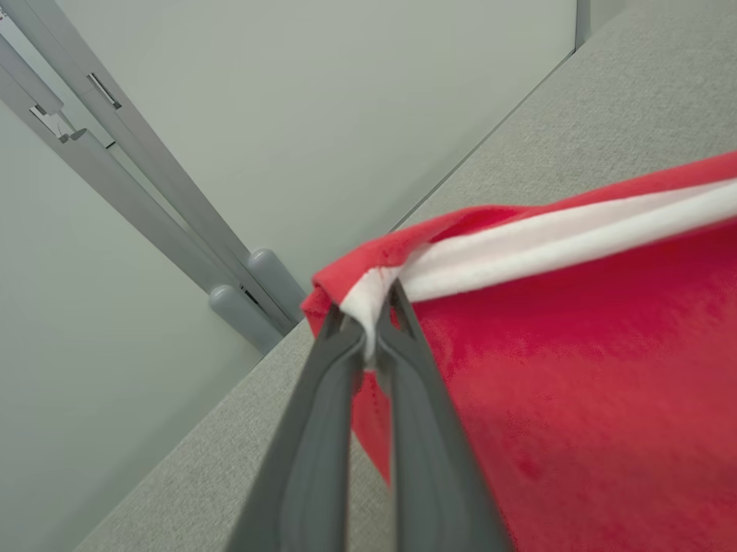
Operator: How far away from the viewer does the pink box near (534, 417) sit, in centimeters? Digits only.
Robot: not in view
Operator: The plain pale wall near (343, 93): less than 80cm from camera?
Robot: yes
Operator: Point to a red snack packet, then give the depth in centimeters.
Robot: not visible
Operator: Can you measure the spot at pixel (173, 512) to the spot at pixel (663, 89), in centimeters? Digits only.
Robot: 44.4
